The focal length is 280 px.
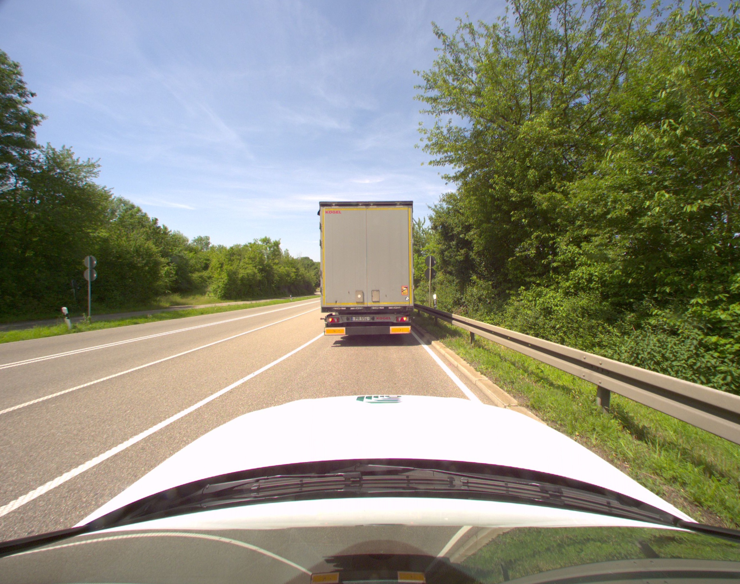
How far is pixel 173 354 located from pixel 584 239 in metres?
11.8

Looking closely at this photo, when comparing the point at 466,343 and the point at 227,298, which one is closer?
the point at 466,343

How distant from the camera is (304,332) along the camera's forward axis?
408 inches

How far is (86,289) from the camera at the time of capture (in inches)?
755

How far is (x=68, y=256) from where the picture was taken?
18466mm

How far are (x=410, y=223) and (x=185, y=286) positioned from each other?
47.6 m

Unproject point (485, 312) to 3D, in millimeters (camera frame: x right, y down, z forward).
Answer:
(4720, 921, 11868)

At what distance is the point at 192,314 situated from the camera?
63.4ft

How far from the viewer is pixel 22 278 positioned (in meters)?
17.7

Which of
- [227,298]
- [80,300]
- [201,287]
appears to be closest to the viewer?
[80,300]

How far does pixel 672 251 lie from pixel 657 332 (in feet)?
4.75

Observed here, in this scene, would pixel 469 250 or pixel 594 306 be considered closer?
pixel 594 306

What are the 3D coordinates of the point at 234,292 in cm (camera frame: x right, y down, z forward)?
(-2169, 34, 4271)

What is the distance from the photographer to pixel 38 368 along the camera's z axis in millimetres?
5754

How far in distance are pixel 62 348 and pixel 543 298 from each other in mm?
13605

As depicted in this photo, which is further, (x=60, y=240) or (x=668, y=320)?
(x=60, y=240)

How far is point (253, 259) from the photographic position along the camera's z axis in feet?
176

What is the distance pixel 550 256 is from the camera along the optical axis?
871 centimetres

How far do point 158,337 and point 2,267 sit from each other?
14.6 m

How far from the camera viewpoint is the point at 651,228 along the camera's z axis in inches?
196

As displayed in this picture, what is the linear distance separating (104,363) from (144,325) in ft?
30.2

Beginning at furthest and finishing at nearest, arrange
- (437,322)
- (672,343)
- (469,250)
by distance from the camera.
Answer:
(469,250), (437,322), (672,343)

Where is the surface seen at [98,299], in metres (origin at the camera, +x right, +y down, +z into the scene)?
(-21.95, 0.69, 21.97)
